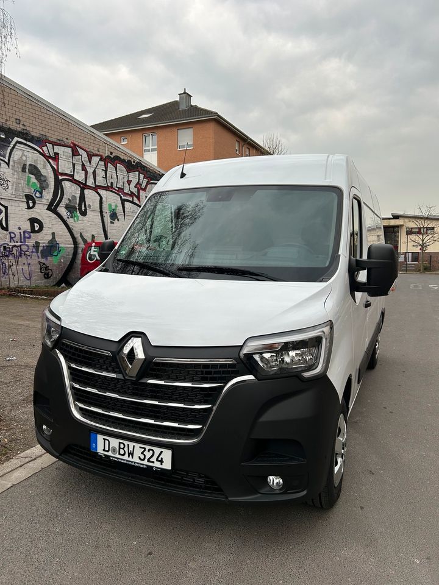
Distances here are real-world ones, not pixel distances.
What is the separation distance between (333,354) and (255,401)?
57 cm

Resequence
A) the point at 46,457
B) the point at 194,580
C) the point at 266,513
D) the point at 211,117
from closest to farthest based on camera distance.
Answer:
the point at 194,580, the point at 266,513, the point at 46,457, the point at 211,117

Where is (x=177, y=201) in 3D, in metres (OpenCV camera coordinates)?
(-0.35, -0.77, 3.78)

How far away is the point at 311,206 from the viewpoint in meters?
3.28

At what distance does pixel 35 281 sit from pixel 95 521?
40.0 feet

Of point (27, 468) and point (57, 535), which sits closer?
point (57, 535)

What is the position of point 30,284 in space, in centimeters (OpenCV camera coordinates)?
(-572, -25, 1358)

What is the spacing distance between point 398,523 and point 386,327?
24.5 feet

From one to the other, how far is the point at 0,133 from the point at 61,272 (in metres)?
4.43

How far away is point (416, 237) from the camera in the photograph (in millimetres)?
55406

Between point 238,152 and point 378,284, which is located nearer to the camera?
point 378,284

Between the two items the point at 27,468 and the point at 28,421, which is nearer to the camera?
the point at 27,468

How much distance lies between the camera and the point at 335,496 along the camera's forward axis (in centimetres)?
281

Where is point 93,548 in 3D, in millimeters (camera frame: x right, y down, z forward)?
(-682, 1388, 2428)

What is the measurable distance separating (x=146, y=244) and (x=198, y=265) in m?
0.69

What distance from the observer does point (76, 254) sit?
49.5 ft

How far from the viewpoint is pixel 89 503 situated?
9.30 ft

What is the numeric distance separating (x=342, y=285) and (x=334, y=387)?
696 millimetres

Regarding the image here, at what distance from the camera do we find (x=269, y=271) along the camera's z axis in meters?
2.84

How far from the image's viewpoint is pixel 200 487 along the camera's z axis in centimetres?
234

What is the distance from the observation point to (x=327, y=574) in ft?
7.44

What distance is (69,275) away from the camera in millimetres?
14938

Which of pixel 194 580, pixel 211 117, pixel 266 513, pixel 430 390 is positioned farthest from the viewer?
pixel 211 117
